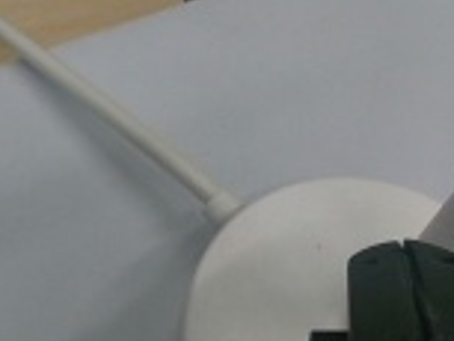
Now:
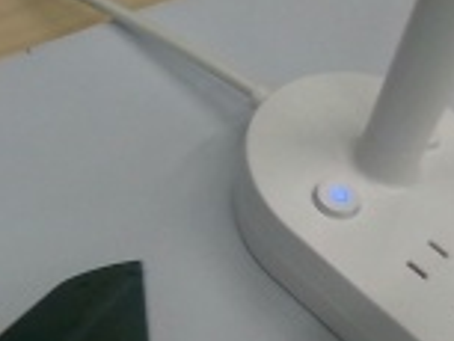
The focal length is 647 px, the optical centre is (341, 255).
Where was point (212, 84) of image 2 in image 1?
[156, 167]
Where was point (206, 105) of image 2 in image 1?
[144, 201]
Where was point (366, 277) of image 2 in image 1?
out of view
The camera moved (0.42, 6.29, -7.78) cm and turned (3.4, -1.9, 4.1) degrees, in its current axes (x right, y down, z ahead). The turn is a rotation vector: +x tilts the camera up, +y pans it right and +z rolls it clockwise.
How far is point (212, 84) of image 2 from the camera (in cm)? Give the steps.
Match in image 1: (156, 167)
Lens distortion: small
Without the rotation = (156, 167) rotated by (-3.4, 1.9, -4.1) degrees = (176, 219)
Disparity in y = 219 − 84 = 135 px
Pixels from centre = 219 − 255 = -36 px
Depth = (focal length × move down − pixels from centre × move ahead) ÷ disparity = (647 × 6.29 − (-36) × (-7.78)) ÷ 135 = (4069.63 − 280.08) ÷ 135 = 3789.55 ÷ 135 = 28.1 cm
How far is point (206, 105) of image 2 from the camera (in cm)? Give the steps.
Match in image 1: (144, 201)
Lens distortion: small
Without the rotation = (144, 201) rotated by (-3.4, 1.9, -4.1) degrees = (166, 253)
Disparity in y = 253 − 105 = 148 px
Pixels from centre = 253 − 255 = -2 px
Depth = (focal length × move down − pixels from centre × move ahead) ÷ disparity = (647 × 6.29 − (-2) × (-7.78)) ÷ 148 = (4069.63 − 15.56) ÷ 148 = 4054.07 ÷ 148 = 27.4 cm
